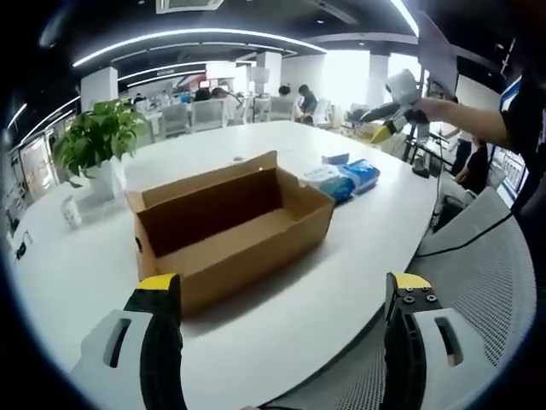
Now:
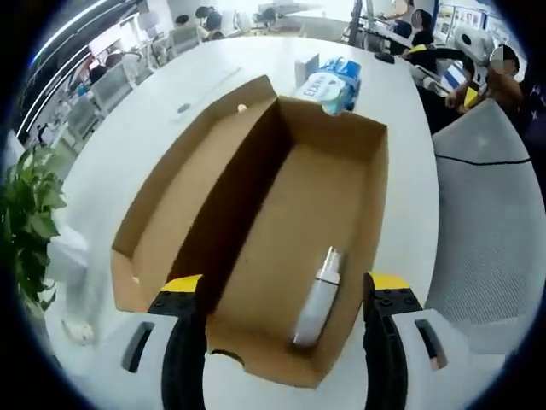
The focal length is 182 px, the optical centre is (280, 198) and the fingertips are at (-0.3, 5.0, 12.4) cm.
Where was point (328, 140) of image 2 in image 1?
[298, 207]
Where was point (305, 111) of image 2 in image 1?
[288, 181]
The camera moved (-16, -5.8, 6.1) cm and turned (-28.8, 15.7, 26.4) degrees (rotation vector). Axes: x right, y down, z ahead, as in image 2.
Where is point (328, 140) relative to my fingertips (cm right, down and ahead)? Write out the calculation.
Match in image 1: (298, 207)
Lens distortion: small
Without the rotation = (298, 207) rotated by (28.8, -15.7, -26.4) degrees = (227, 114)
Disparity in x = 227 - 328 = -101 px
Pixels from centre = 227 - 280 = -53 px
Depth = (focal length * move right - pixels from centre * move ahead) / disparity = (182 * (-16) - (-53) * 6.1) / (-101) = (-2912 - (-323.3)) / (-101) = -2588.7 / (-101) = 25.6 cm
Right of the camera ≈ 7.1 cm
Down from the camera ≈ -8.6 cm
From the fingertips = (right, down, depth) - fingertips = (7.1, -8.6, 25.6) - (-0.3, 5.0, 12.4) = (7.4, -13.6, 13.2) cm
Is that point where the fingertips would close? no
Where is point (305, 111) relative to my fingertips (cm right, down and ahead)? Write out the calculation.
Match in image 1: (288, 181)
Lens distortion: small
Without the rotation = (288, 181) rotated by (28.8, -15.7, -26.4) degrees = (199, 86)
Disparity in x = 199 - 305 = -106 px
Pixels from centre = 199 - 280 = -81 px
Depth = (focal length * move right - pixels from centre * move ahead) / disparity = (182 * (-16) - (-81) * 6.1) / (-106) = (-2912 - (-494.1)) / (-106) = -2417.9 / (-106) = 22.8 cm
Right of the camera ≈ 3.4 cm
Down from the camera ≈ -11.9 cm
From the fingertips = (right, down, depth) - fingertips = (3.4, -11.9, 22.8) - (-0.3, 5.0, 12.4) = (3.7, -16.9, 10.4) cm
Is that point where the fingertips would close? no
